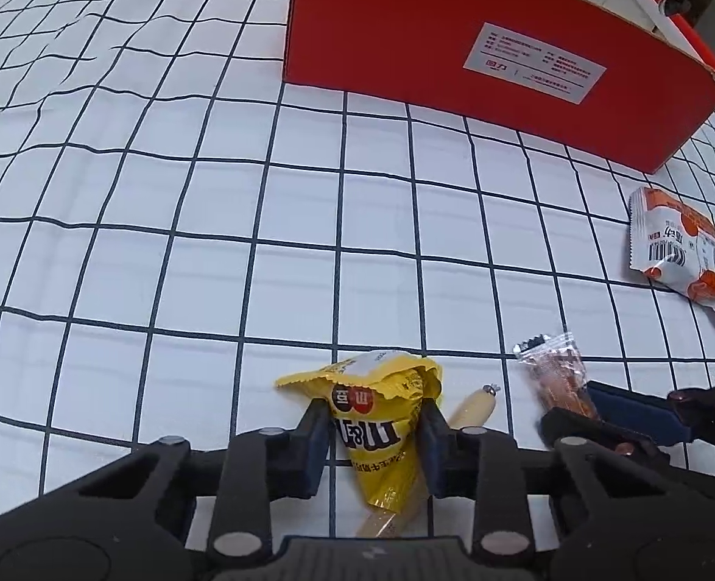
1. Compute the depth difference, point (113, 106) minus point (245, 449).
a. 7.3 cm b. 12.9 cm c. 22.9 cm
b.
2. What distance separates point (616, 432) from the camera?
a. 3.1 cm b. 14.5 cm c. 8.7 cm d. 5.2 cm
b.
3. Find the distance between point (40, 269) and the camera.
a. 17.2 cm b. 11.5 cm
a.
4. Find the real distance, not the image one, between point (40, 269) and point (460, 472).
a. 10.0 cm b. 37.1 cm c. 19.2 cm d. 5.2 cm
c.
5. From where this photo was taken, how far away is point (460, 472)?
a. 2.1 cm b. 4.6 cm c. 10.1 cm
c.
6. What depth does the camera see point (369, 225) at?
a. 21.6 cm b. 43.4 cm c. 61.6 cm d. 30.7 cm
a.
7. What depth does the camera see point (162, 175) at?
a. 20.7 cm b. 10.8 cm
a.
